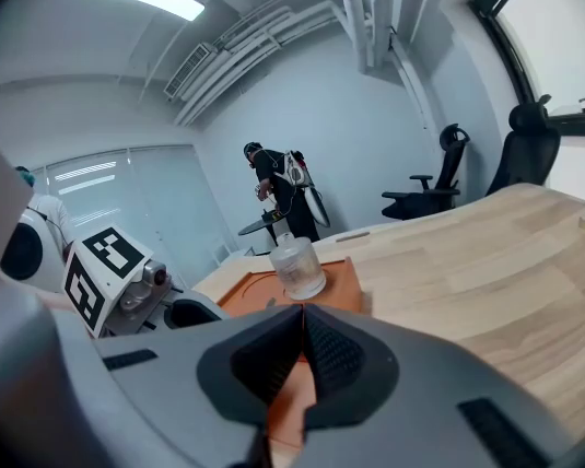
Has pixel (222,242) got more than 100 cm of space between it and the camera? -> yes
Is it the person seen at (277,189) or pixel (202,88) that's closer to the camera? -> the person seen at (277,189)
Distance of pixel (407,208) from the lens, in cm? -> approx. 113.1 cm
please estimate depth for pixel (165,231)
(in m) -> approx. 1.890 m
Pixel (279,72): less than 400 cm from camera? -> yes
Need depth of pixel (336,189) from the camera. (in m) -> approx. 1.936 m
